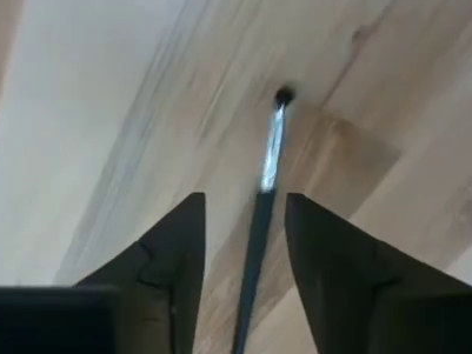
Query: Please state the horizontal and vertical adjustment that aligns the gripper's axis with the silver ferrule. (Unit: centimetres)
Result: 1.0 right and 1.1 up
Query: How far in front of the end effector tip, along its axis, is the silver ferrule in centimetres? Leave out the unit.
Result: 2.4
